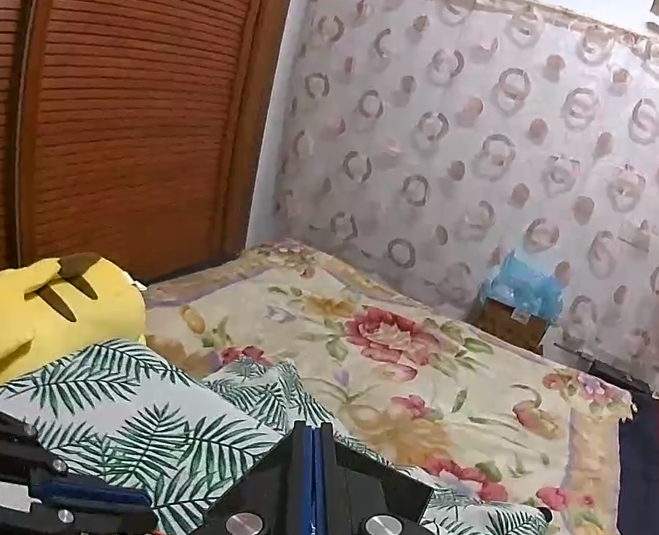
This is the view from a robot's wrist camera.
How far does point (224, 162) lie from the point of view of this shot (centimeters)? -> 138.2
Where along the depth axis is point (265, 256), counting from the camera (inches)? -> 58.5
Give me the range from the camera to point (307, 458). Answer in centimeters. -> 9.6
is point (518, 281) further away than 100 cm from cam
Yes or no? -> Yes.
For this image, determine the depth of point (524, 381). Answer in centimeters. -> 115.7
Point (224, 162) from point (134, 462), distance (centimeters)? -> 116.8
